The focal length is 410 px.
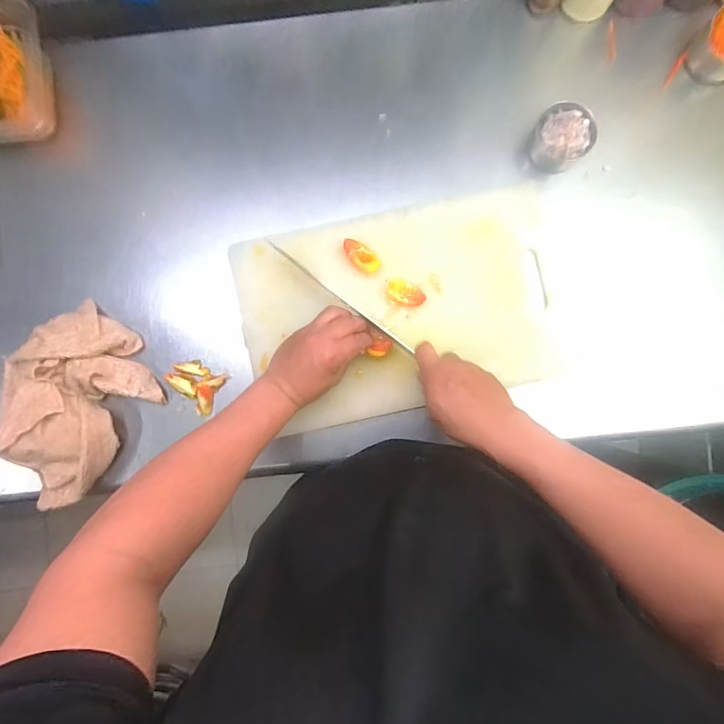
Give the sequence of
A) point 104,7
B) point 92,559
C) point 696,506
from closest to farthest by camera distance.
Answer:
point 92,559 < point 104,7 < point 696,506

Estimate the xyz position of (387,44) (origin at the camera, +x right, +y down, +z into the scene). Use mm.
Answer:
(32, -411, 532)

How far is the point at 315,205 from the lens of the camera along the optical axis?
543 mm

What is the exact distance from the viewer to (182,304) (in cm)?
53.0

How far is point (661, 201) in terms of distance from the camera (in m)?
0.520

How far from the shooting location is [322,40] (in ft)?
1.721

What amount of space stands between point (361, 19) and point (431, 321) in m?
0.398

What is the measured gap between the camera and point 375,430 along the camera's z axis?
52.9 centimetres

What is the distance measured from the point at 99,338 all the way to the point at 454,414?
0.426 meters

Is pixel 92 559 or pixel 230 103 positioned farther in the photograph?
pixel 230 103

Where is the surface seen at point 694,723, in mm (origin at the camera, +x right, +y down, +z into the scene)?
(138, 150, 171)

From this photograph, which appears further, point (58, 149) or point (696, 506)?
point (696, 506)

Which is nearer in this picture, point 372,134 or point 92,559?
point 92,559

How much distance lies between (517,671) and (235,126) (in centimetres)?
61.2

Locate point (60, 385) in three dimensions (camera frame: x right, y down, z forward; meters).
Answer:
(-0.359, 0.028, 0.490)

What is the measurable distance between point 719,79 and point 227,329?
691 mm

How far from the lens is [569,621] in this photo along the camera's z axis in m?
0.222

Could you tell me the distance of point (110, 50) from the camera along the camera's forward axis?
52.5 cm

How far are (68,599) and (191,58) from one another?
23.54 inches

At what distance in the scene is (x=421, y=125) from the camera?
53.4 centimetres

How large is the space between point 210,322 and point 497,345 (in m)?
0.370

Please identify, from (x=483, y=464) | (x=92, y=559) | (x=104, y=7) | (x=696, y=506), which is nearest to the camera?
(x=92, y=559)

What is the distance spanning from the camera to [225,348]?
52.9 centimetres
